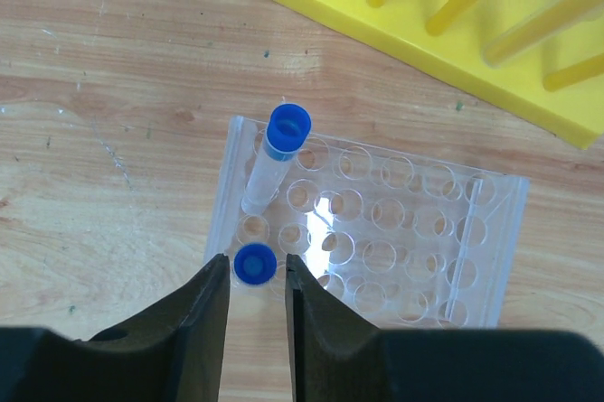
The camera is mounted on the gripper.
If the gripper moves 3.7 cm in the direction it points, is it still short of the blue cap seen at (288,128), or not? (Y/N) N
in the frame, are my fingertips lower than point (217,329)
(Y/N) N
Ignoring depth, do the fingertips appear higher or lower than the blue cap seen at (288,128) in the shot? lower
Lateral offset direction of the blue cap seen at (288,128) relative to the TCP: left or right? right
